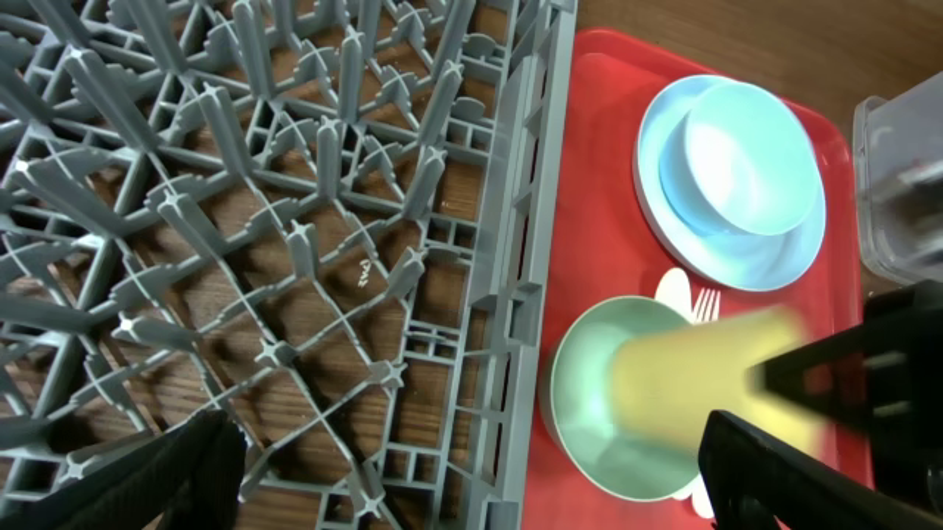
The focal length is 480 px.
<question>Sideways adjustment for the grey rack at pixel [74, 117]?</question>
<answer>Taken left-right from the claw, the grey rack at pixel [74, 117] is located 22.2cm left.</answer>
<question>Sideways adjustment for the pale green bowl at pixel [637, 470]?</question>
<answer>Taken left-right from the claw, the pale green bowl at pixel [637, 470] is located 10.2cm right.</answer>
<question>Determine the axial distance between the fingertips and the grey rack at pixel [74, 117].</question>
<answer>Moving straight along its axis, the tool tip reaches the level of the grey rack at pixel [74, 117] after 20.3cm.</answer>
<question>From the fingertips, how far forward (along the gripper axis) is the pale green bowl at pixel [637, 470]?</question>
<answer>Moving straight along its axis, the tool tip reaches the level of the pale green bowl at pixel [637, 470] after 13.7cm.</answer>
